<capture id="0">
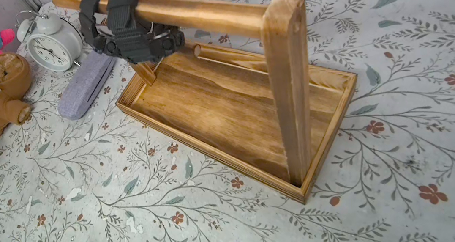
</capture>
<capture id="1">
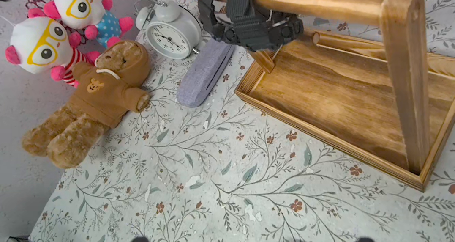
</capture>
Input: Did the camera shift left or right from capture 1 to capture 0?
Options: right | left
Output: right
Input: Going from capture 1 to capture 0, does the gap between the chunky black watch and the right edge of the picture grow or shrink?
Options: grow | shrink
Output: grow
